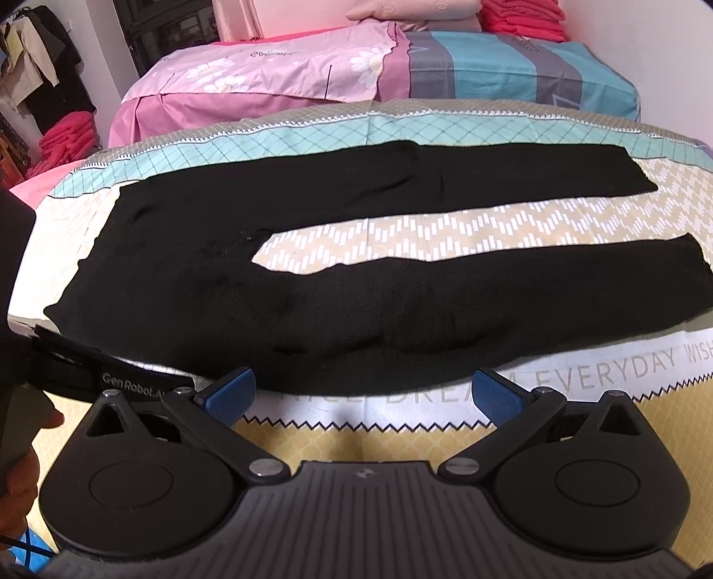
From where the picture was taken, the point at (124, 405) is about 68 millimeters away.
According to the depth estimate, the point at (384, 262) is 264 millimeters from the camera.
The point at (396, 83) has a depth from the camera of 775 millimeters.
